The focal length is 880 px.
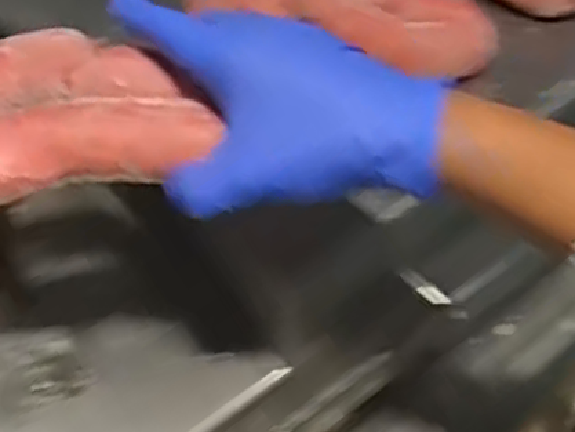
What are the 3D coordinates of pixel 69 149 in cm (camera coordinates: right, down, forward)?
(-9.5, -2.9, 38.4)

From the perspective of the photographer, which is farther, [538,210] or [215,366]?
[215,366]

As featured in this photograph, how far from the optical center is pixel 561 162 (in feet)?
1.092

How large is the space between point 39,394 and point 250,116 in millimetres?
242

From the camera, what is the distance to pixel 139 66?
41.1 centimetres

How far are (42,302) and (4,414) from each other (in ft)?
0.273

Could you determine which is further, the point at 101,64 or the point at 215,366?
the point at 215,366

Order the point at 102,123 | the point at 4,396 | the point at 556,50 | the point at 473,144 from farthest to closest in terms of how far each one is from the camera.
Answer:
the point at 556,50
the point at 4,396
the point at 102,123
the point at 473,144

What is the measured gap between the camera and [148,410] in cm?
51.2

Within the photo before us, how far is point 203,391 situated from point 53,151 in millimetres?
195

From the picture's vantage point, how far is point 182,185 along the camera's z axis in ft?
1.209

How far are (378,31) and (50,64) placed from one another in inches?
9.87

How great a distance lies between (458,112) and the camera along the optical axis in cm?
34.0

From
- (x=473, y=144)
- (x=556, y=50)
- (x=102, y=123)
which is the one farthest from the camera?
(x=556, y=50)

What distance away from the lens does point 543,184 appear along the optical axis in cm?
33.1

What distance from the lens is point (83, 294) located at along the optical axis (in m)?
0.571

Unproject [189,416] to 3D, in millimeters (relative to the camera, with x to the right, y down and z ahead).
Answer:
(-57, 117, 513)

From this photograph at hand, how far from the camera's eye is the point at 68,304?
568mm

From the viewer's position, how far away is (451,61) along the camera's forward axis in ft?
1.897

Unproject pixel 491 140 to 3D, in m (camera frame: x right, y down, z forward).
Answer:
(0.078, -0.029, 0.332)

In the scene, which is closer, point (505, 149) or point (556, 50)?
point (505, 149)

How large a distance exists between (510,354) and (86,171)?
39.0 centimetres

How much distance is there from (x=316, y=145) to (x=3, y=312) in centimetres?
29.4
